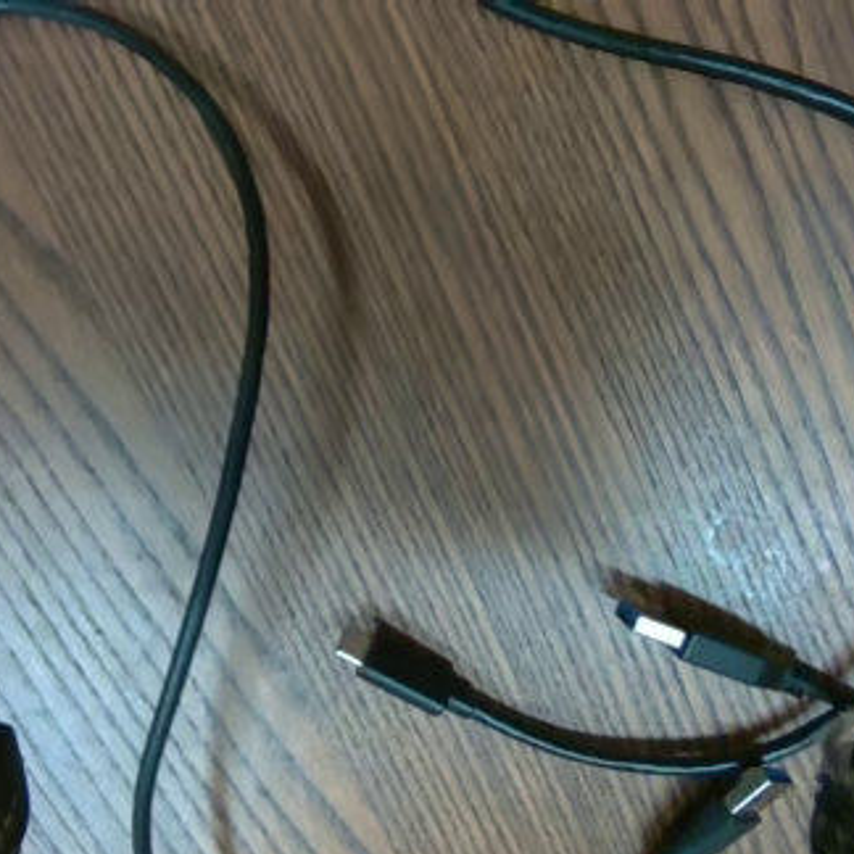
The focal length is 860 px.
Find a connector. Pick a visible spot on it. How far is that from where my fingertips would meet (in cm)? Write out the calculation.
Where the fingertips would meet: pixel (423, 778), depth ≈ 9.5 cm
Connector: pixel (404, 668), depth ≈ 20.1 cm
Forward = object depth - fingertip depth = 20.1 - 9.5 = 10.6 cm
Right of the fingertips ≈ -0.6 cm
Down from the fingertips ≈ 1.1 cm
Straight-line distance = √(forward² + right² + down²) = √(10.6² + (-0.6)² + 1.1²) = 10.7 cm
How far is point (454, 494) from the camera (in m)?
0.199
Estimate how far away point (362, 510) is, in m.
0.201
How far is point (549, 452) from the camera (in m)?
0.196
